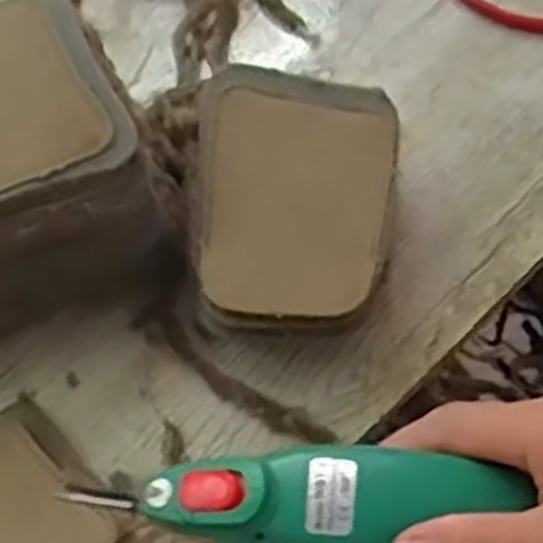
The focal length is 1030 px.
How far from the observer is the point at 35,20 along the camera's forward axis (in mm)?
483

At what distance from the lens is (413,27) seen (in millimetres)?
594

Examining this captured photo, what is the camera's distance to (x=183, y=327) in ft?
1.71

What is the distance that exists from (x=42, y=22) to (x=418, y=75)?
0.21 metres

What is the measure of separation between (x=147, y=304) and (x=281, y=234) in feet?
0.28

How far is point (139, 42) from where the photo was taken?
61.0 cm

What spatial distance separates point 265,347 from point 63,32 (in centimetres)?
17.2

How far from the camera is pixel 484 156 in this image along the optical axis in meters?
0.56

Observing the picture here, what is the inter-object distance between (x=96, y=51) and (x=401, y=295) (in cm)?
18.6

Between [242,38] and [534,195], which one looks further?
[242,38]

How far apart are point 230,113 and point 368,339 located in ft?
0.42

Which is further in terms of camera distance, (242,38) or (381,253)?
(242,38)

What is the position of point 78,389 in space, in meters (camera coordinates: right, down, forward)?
(-0.095, 0.059, 0.522)

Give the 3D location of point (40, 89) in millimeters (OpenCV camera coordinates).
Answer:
(-99, -77, 469)

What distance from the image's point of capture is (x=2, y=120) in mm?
463

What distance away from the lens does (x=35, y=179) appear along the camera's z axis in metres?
0.45

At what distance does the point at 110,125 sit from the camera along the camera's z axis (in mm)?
462

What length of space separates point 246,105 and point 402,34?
13.1 centimetres

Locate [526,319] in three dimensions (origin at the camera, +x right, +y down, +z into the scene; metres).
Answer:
(0.271, 0.050, 1.083)

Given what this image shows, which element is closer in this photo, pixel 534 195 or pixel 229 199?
pixel 229 199

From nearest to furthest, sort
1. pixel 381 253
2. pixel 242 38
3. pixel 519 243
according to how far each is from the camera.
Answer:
pixel 381 253 → pixel 519 243 → pixel 242 38

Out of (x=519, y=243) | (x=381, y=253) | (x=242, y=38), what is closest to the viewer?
(x=381, y=253)

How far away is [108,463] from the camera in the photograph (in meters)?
0.50
